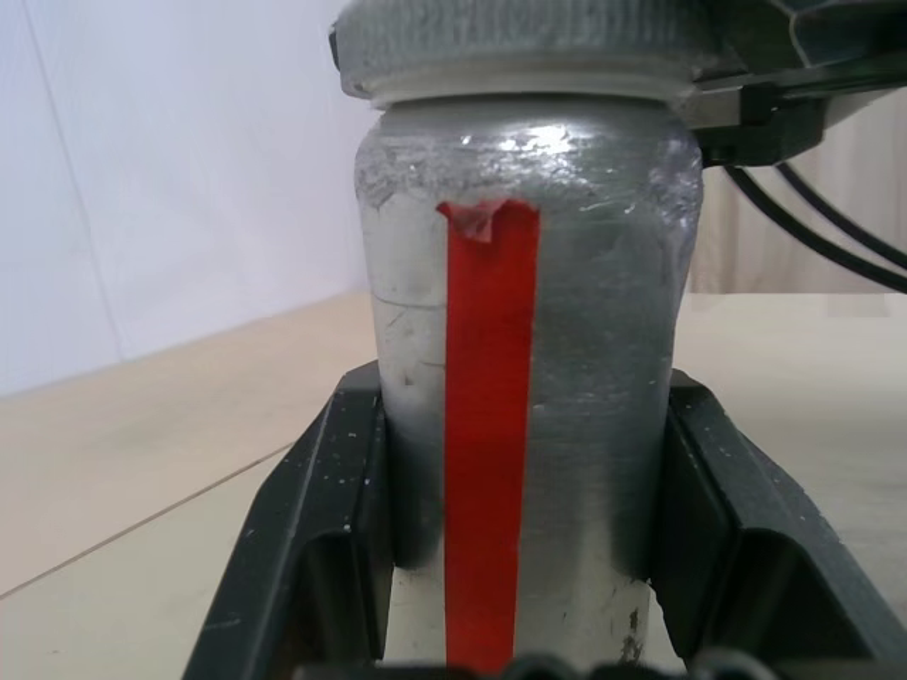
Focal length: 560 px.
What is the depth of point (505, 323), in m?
0.061
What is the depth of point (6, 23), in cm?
50.9
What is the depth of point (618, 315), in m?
0.061
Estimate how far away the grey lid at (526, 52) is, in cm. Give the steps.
True size ≈ 4.3 cm
Edge pixels: (337, 52), (716, 52)
Size in pixels = 716 - 337 = 379 px
Distance from the camera = focal length · true size / size in pixels = 560 · 4.3 / 379 = 6.4 cm
